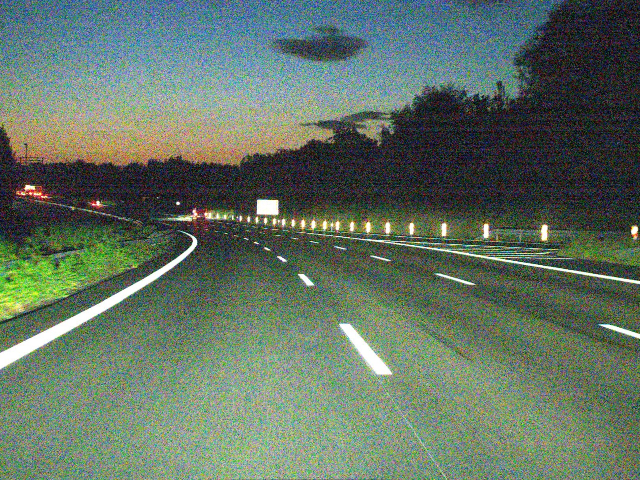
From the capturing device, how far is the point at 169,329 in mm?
18851

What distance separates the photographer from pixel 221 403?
1122 centimetres

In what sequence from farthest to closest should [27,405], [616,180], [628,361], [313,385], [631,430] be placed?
[616,180] > [628,361] > [313,385] > [27,405] > [631,430]

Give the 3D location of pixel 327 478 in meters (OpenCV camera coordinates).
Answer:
(0.04, 1.39, 8.06)

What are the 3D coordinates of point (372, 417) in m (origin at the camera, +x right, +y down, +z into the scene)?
(0.41, 1.37, 10.63)

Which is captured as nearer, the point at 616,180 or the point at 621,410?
the point at 621,410

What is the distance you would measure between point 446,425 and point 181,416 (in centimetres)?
202

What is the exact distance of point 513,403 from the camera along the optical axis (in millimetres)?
11538

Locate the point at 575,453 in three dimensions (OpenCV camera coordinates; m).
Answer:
(1.67, 1.39, 8.99)

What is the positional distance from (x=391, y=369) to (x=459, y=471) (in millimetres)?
5497

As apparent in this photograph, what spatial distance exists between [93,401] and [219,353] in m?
3.95

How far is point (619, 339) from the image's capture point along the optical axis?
17.5 m

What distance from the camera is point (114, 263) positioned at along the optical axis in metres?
37.6

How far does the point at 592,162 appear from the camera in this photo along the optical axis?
73861mm

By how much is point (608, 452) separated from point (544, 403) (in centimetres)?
244

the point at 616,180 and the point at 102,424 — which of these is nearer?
the point at 102,424

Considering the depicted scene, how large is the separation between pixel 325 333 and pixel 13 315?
606cm

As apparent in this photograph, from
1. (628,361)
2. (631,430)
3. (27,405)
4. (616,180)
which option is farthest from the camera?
(616,180)

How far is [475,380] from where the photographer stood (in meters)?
13.0

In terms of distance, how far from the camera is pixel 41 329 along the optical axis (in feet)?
61.5

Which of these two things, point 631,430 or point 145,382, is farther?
point 145,382

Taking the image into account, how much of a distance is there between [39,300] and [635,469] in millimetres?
17376

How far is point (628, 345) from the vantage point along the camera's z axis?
16.7m
